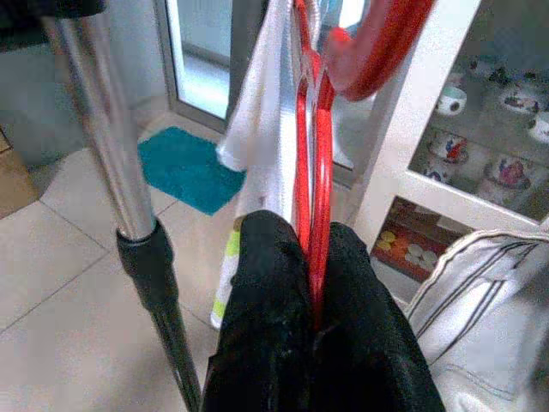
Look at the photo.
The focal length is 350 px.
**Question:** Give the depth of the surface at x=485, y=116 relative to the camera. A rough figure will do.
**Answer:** 648mm

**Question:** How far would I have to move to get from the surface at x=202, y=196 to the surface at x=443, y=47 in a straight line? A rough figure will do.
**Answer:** 917mm

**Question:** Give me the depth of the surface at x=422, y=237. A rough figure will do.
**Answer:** 1001mm

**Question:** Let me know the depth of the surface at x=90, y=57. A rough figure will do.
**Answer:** 124mm

